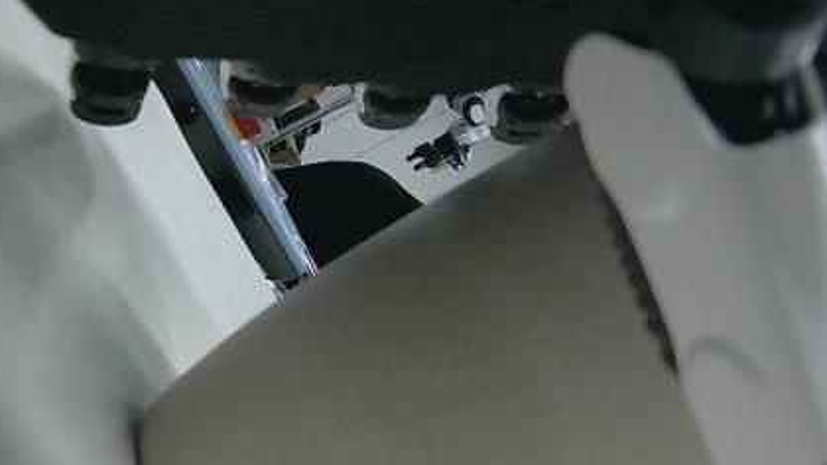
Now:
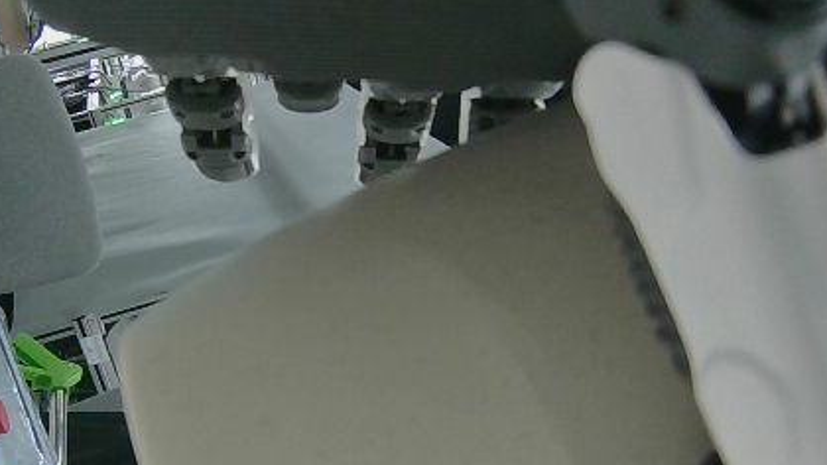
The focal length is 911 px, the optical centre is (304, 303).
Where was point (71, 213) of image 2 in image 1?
out of view
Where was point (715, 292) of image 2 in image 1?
moved
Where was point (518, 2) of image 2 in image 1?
on the gripper
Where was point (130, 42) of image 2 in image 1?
on the gripper
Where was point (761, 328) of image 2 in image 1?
moved
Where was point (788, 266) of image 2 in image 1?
moved
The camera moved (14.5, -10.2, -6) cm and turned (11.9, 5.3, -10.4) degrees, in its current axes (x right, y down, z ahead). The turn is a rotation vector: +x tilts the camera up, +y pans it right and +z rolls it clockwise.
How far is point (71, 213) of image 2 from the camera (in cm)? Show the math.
Match in image 1: out of view, so can't triangulate
Depth by eye ≈ 184.2 cm
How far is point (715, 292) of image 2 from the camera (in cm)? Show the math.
Match in image 1: it moved, so can't triangulate
Depth by eye ≈ 7.9 cm
